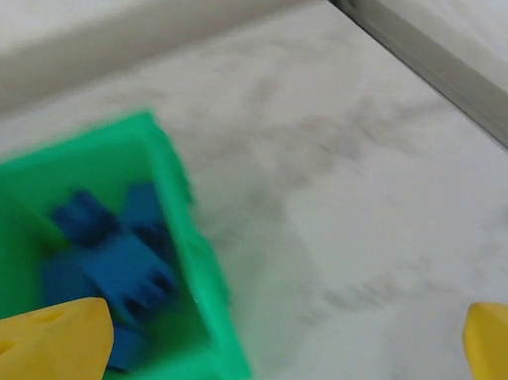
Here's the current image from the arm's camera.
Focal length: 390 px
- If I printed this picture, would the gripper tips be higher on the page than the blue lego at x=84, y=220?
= no
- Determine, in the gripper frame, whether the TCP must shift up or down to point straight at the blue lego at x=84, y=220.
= down
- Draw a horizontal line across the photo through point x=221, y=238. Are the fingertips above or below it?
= below
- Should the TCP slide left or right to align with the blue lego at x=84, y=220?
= left
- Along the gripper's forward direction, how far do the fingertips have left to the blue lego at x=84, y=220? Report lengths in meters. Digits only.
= 0.148
